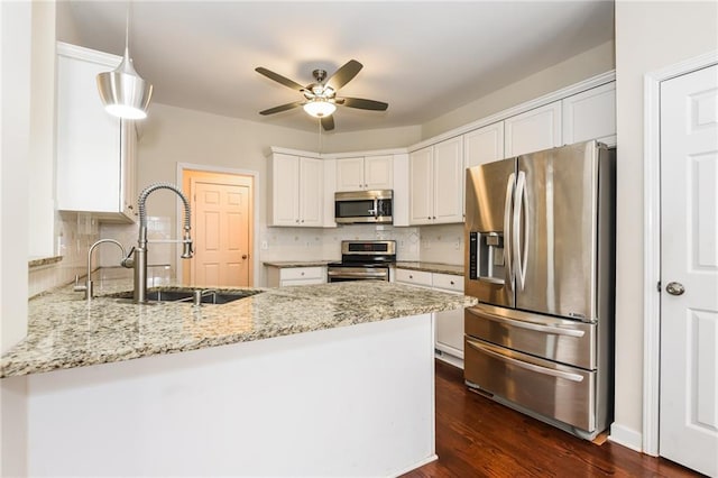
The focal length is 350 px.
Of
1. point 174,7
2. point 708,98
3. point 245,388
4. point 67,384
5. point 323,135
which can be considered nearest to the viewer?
point 67,384

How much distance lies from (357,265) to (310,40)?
7.67ft

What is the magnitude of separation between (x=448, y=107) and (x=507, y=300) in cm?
241

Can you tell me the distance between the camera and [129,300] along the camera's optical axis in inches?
64.7

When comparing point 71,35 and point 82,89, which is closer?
point 82,89

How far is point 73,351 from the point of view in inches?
32.2

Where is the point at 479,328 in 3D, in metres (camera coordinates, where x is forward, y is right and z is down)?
(2.59, 0.88, 0.65)

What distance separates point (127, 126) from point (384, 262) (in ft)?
9.51

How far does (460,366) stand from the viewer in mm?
3166

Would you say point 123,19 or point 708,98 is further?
point 123,19

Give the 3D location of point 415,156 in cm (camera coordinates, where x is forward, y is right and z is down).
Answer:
(406, 65, -95)

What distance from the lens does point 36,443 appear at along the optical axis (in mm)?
954

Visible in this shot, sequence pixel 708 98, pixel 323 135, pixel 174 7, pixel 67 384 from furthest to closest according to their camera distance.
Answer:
pixel 323 135
pixel 174 7
pixel 708 98
pixel 67 384

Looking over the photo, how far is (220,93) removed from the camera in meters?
3.51

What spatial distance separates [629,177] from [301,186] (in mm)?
3240

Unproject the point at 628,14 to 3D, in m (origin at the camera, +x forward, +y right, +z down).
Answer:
(1.99, 1.52, -1.26)

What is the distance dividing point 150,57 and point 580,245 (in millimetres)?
3387

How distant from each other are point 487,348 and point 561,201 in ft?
3.68

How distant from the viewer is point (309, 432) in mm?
1375

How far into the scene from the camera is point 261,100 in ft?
12.0

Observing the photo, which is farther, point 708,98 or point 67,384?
point 708,98

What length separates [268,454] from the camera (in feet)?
4.22

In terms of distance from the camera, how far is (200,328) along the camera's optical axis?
1030mm
